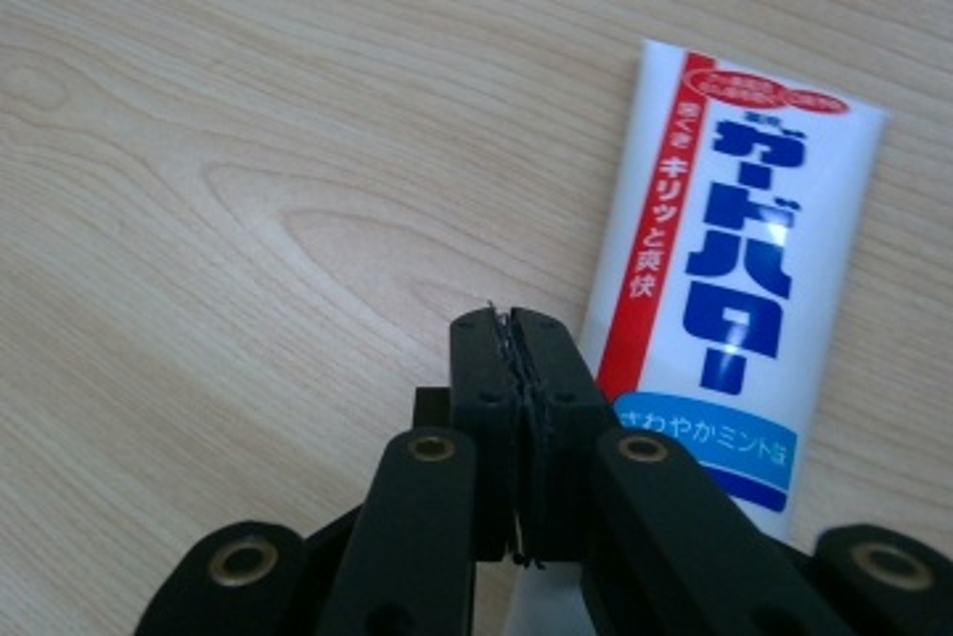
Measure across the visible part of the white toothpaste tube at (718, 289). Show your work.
Physical span: about 4.8 cm
Edges: (602, 262), (831, 316)
Span in the image = sqrt((831 - 602)^2 + (316 - 262)^2) = 235 px
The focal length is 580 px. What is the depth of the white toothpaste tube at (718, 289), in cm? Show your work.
Distance = focal length * physical span / span in the image = 580 * 4.8 / 235 = 11.8 cm
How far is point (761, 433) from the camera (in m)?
0.112
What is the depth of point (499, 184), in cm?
14.8
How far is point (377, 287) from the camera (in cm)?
14.2
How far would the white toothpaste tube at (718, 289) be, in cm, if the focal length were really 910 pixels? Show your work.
Distance = focal length * physical span / span in the image = 910 * 4.8 / 235 = 18.6 cm
